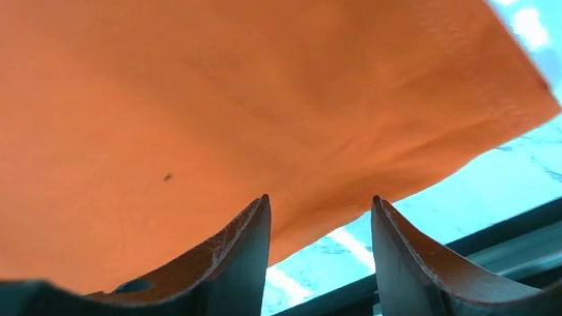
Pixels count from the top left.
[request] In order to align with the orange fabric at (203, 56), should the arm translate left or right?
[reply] left
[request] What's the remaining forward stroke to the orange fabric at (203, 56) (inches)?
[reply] roughly 2.3 inches
